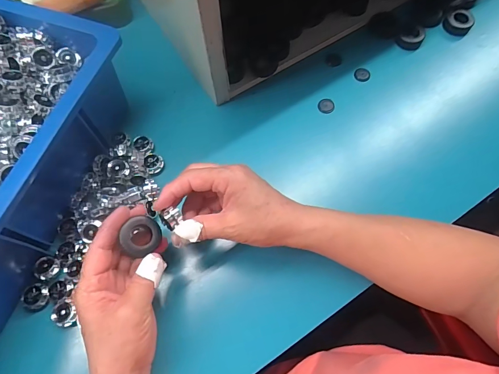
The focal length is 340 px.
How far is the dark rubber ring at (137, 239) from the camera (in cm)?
31.7
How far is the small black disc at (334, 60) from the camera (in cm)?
48.0
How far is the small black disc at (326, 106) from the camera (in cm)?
44.1
